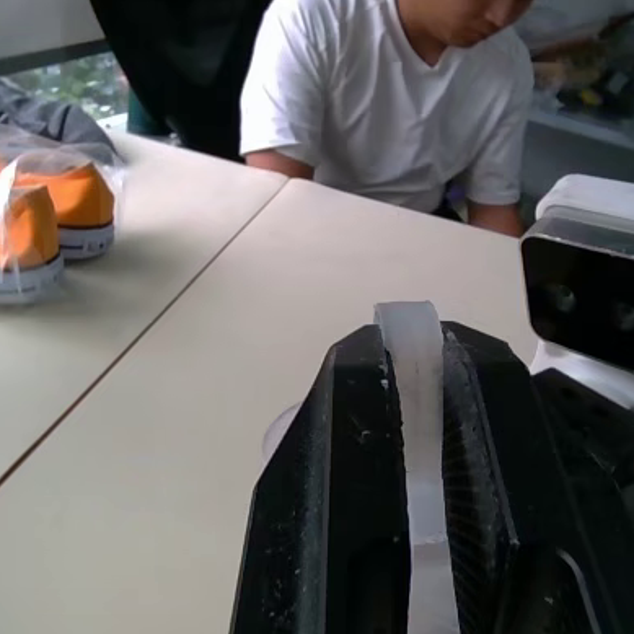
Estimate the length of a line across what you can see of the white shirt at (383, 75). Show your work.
Real span ≈ 44.5 cm
Edges: (256, 42), (527, 114)
Apparent span = √((527 - 256)² + (114 - 42)²) = 280 px
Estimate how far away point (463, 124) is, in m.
1.014
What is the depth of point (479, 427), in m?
0.071
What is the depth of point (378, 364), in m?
0.081
